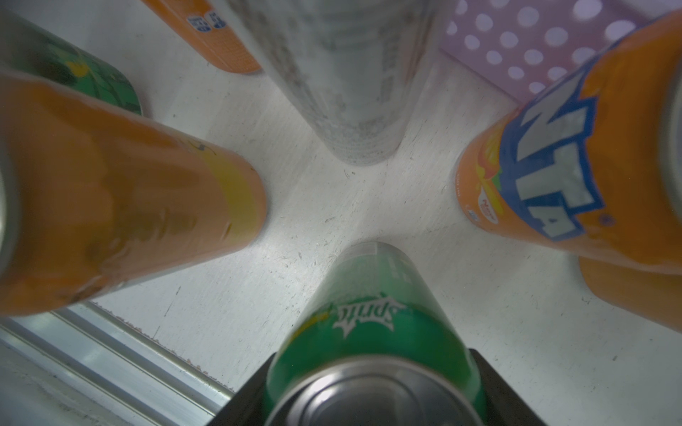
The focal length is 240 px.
Operator: Need depth of the Sprite can at pixel x=372, y=332 from the camera. (Unit: m) Answer in a sentence.
Robot: I'd say 0.061m.
Operator: Need depth of pixel x=265, y=364 from the camera. (Unit: m) Answer in a sentence.
Robot: I'd say 0.080m.
Operator: Need depth of pixel x=508, y=70 from the camera. (Unit: m) Answer in a sentence.
Robot: I'd say 0.131m.
Operator: Need depth of pixel x=451, y=350 from the camera. (Unit: m) Answer in a sentence.
Robot: I'd say 0.064m.
